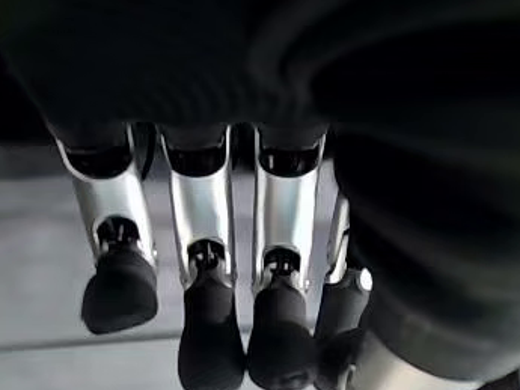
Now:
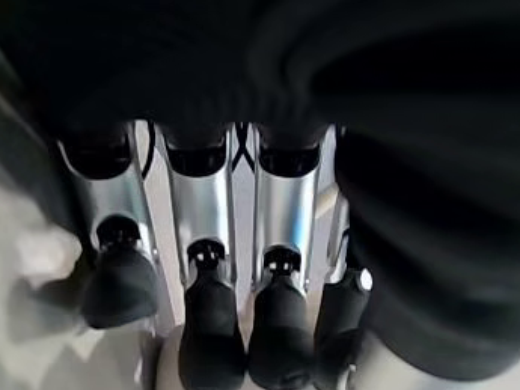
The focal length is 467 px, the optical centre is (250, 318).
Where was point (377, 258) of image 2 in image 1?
on the gripper
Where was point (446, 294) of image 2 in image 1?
on the gripper
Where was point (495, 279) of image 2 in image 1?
on the gripper
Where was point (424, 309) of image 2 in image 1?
on the gripper
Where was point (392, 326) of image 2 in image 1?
on the gripper
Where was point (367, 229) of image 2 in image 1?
on the gripper
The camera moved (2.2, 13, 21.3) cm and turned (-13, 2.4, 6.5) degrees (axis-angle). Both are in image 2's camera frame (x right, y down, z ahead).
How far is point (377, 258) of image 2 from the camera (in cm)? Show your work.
In image 1: it moves with the camera, so can't triangulate
Depth: about 7.3 cm
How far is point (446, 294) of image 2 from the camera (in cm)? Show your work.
In image 1: it moves with the camera, so can't triangulate
Depth: about 6.8 cm
